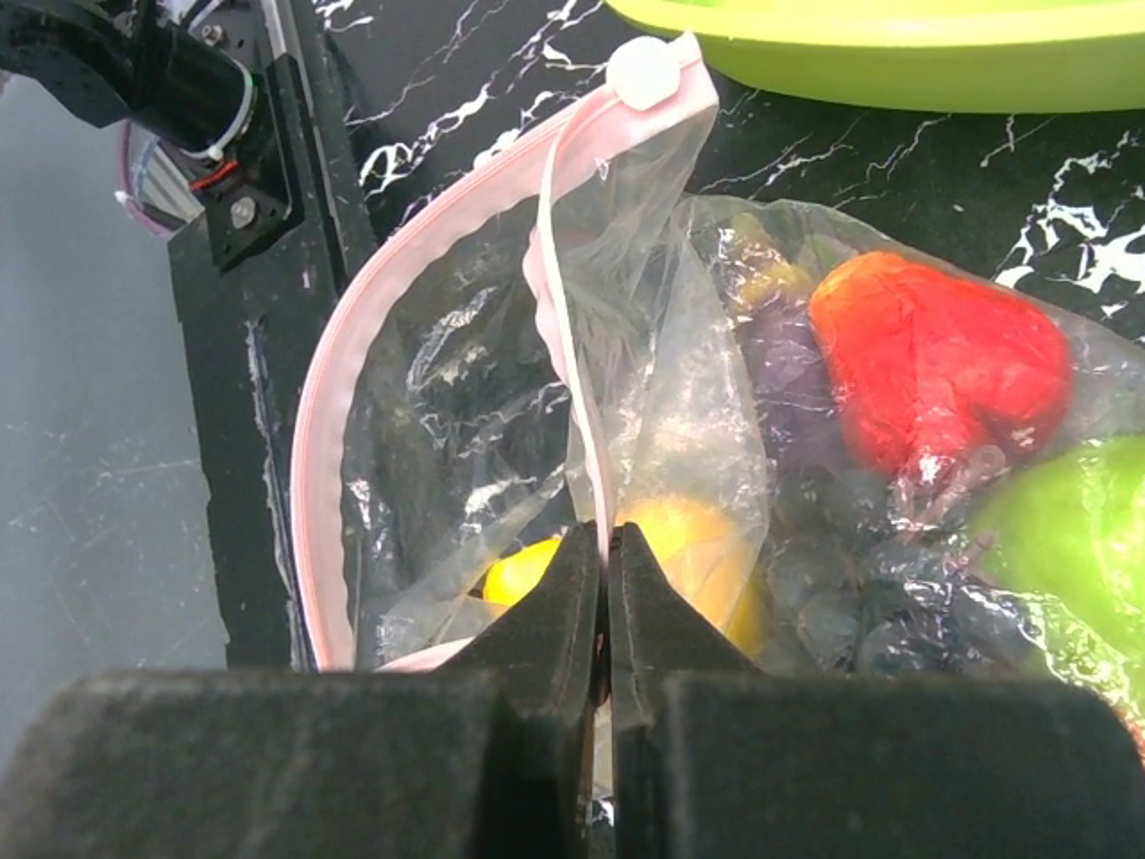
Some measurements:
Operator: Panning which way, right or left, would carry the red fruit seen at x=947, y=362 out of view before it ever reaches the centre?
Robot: left
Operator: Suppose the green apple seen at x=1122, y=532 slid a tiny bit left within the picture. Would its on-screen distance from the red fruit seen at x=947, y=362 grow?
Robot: no
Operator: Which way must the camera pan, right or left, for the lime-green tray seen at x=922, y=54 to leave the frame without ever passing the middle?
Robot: left
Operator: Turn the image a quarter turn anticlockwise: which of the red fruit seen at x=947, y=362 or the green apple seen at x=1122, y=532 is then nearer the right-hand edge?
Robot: the green apple
